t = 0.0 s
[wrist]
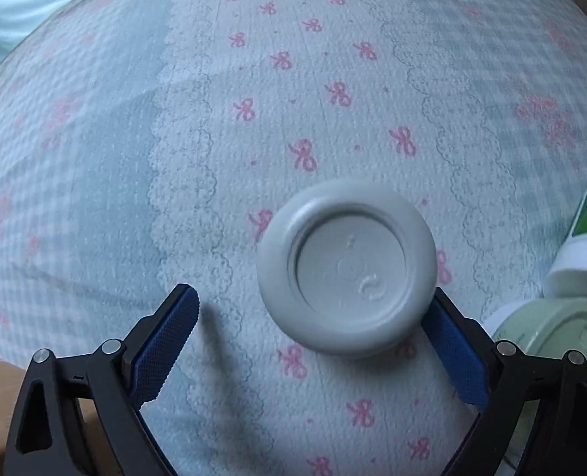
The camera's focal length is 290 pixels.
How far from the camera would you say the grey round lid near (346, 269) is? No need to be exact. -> ~82 mm
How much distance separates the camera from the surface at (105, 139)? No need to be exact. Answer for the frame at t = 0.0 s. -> ~144 mm
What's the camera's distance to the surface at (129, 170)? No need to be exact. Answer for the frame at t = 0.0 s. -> ~137 mm
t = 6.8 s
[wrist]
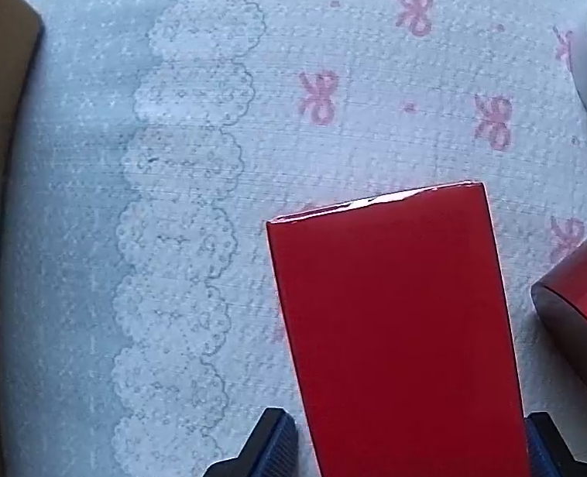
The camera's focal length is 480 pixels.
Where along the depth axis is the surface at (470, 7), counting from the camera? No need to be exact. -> ~123 mm
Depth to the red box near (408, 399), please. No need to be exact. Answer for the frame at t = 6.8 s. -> ~82 mm
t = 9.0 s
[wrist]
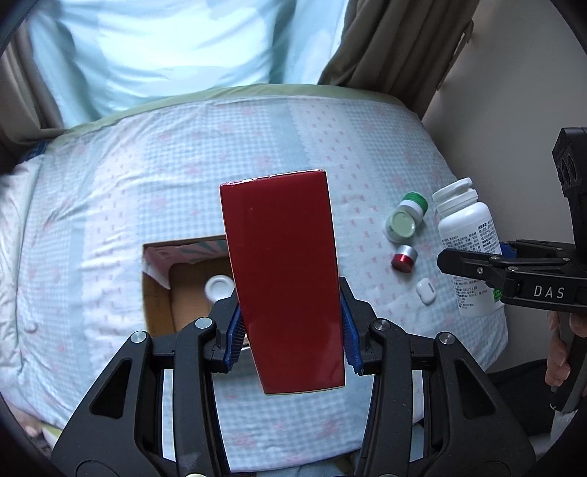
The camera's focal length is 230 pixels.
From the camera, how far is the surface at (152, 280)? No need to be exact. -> ~317 mm
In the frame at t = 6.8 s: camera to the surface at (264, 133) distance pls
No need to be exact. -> ~129 mm
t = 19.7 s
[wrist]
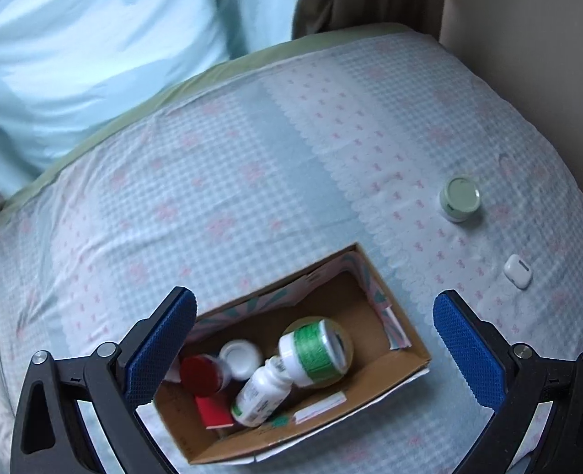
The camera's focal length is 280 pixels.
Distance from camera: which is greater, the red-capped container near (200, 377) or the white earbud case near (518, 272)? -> the white earbud case
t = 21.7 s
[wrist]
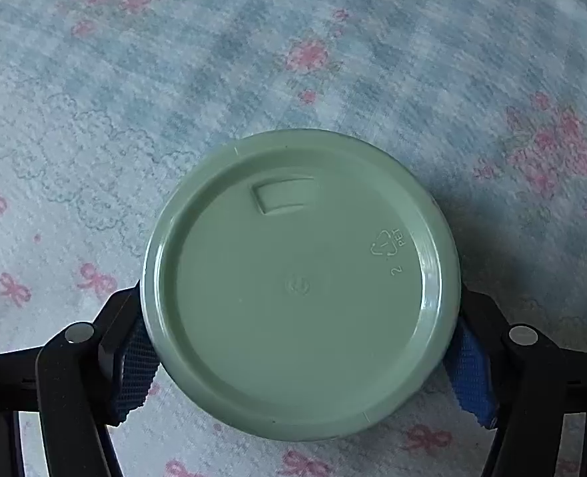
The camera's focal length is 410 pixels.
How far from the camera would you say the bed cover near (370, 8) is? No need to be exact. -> ~133 mm
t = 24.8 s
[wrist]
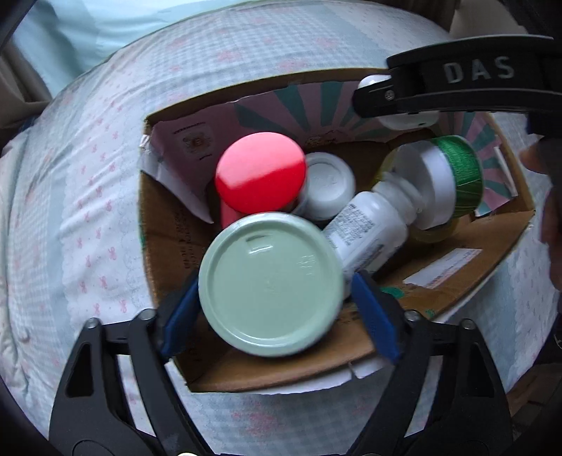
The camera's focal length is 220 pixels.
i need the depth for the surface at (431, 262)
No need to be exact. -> ~141 mm
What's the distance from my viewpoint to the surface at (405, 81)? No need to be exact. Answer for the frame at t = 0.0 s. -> ~126 mm
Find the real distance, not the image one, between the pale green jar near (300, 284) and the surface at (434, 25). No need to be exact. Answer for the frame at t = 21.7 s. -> ~111 mm
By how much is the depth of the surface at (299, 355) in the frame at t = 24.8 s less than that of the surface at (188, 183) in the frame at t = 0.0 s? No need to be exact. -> 40 mm
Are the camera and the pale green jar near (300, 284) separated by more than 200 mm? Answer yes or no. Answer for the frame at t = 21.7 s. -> no
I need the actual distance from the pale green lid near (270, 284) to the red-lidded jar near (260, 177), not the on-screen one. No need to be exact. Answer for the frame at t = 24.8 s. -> ~60 mm
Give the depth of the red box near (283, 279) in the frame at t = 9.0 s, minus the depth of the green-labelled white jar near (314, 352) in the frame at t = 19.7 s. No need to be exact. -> -198 mm
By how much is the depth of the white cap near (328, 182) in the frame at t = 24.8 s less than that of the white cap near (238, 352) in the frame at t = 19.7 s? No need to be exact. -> 179 mm
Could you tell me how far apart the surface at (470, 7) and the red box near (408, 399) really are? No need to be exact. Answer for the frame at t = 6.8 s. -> ~111 mm
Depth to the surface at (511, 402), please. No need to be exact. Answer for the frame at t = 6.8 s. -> ~78 mm
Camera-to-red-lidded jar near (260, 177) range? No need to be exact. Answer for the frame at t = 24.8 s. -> ~115 mm
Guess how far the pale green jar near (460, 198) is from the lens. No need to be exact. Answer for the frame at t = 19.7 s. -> ~384 mm
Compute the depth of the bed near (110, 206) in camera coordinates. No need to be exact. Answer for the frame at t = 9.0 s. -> ~423 mm
